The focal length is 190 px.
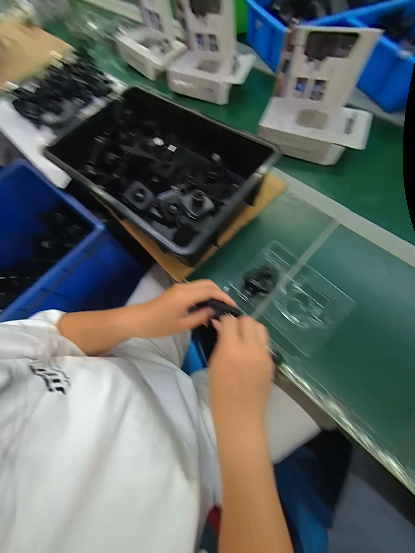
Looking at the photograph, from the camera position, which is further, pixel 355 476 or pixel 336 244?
pixel 355 476

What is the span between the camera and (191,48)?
56.7 centimetres

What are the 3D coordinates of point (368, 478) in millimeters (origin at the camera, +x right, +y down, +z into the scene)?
(383, 481, 445)

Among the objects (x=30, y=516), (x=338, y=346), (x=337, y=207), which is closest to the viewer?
(x=30, y=516)

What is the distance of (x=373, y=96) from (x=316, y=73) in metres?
0.192

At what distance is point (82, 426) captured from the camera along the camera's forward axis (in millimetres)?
189

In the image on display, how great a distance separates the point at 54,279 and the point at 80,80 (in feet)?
2.057

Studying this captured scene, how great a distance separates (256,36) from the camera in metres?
0.582

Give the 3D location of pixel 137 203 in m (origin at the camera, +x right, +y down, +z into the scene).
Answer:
(-0.154, -0.159, 0.407)

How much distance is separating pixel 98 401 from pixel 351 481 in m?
0.641

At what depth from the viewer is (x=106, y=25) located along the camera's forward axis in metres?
0.764

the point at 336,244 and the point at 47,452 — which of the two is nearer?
the point at 47,452

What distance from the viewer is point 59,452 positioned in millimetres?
165

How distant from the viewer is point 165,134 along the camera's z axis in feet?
1.524

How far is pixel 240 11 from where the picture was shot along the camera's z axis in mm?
586

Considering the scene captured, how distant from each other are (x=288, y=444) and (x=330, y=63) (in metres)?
0.769

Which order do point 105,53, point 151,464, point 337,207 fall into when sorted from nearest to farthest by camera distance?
point 151,464, point 337,207, point 105,53

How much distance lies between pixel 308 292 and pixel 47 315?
0.449 metres

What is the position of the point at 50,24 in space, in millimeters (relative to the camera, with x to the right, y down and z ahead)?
(-737, -1186, 878)

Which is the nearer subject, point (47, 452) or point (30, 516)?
point (30, 516)

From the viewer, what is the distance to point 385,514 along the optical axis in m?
0.383

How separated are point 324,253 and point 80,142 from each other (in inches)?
23.45

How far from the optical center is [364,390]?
0.372 m
